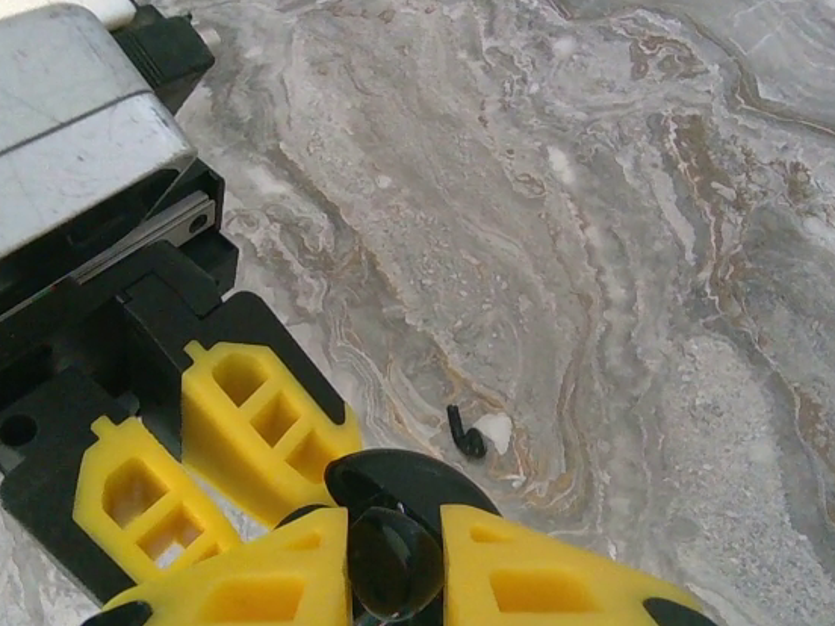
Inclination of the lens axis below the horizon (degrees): 62°
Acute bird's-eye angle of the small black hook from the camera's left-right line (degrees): 54°
